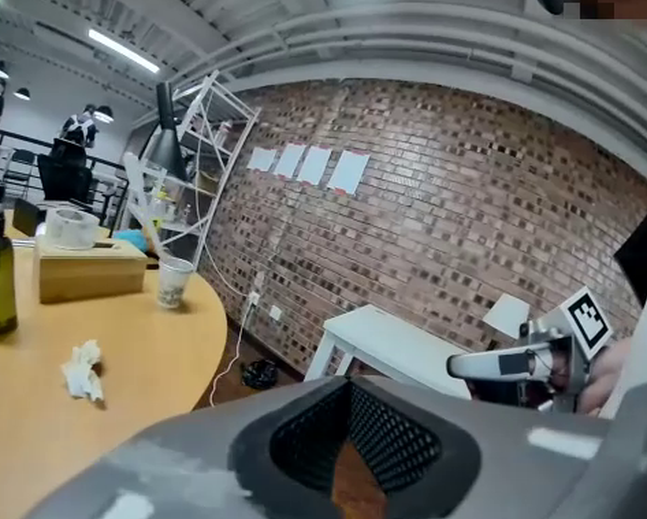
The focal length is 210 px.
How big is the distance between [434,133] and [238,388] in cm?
202.1

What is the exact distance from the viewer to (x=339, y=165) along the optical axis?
140.6 cm

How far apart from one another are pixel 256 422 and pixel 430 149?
1483 mm

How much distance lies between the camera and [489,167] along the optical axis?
0.962m

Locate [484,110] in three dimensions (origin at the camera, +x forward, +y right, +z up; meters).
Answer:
(0.983, 1.036, 1.019)

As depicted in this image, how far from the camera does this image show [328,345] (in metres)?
0.680

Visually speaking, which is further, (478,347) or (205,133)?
(205,133)

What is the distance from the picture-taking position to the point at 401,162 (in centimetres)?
121.1

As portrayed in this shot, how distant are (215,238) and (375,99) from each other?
186.2 cm

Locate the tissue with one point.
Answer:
(82,371)

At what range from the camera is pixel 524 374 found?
12.8 centimetres

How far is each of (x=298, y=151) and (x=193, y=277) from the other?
1.368 metres

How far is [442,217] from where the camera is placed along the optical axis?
3.501 ft

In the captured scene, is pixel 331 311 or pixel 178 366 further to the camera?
pixel 331 311

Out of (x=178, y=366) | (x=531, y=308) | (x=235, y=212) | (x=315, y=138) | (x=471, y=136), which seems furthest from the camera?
(x=235, y=212)

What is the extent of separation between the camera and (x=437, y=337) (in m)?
0.983

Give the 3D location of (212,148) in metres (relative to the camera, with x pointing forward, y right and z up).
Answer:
(1.750, -1.054, 1.053)

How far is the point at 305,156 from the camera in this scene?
5.099 ft
